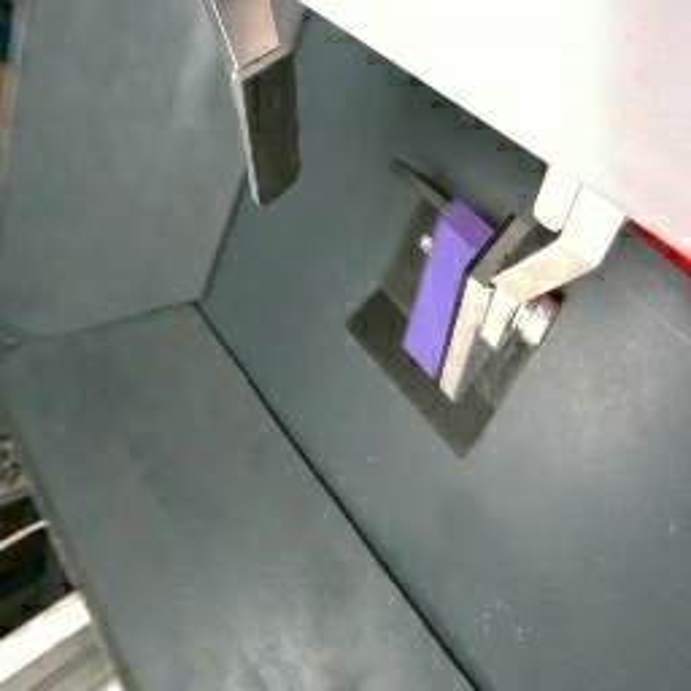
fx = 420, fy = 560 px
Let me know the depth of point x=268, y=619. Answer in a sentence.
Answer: I'd estimate 14.2 inches.
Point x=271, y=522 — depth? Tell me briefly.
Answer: About 15.4 inches from the camera.
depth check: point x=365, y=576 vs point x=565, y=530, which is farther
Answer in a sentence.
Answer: It's point x=365, y=576.
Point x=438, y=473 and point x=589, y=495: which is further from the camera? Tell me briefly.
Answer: Point x=438, y=473, by depth.
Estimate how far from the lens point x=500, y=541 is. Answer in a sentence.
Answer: It's 12.9 inches away.
